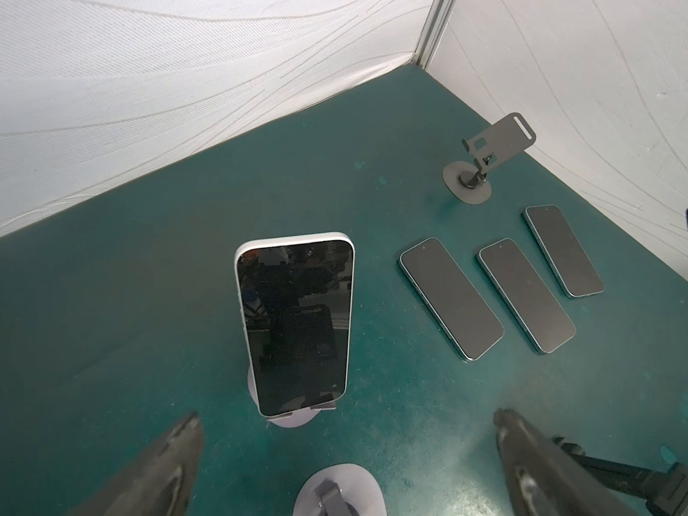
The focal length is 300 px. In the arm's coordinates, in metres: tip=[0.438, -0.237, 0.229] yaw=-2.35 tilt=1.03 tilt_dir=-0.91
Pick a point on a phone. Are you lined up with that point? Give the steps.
Phone: at (469, 322)
Going straight down, the gripper lands at: (300, 446)
Offset right in the picture ≈ 0.194 m
Offset up in the picture ≈ 0.124 m
Picture right, in the arm's axes = (cos(yaw), sin(yaw)) = (cos(-2.35), sin(-2.35)) = (-0.703, -0.711)
Picture up, in the arm's axes = (-sin(yaw), cos(yaw)) = (0.711, -0.703)
Move = offset right × picture right + offset up × picture up = 0.194 × (-0.703, -0.711) + 0.124 × (0.711, -0.703) = (-0.048, -0.225) m
Goal = tip + move = (0.438, -0.237) + (-0.048, -0.225) = (0.390, -0.462) m
Distance to move = √((-0.048)² + (-0.225)²) = 0.230 m
Lined up (within 0.02 m)? 0.230 ≥ 0.02, so no
